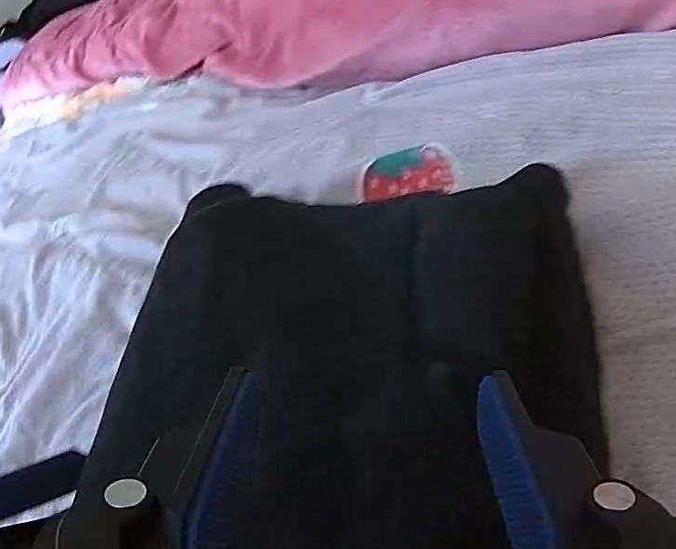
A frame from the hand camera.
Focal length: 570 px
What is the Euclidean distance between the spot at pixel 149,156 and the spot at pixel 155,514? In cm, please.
~46.3 centimeters

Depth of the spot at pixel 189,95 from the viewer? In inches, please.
~21.4 inches

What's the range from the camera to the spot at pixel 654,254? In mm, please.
~224 millimeters

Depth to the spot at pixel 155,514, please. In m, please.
~0.075 meters

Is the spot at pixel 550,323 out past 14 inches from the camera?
no

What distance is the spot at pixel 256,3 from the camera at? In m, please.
~0.507 meters

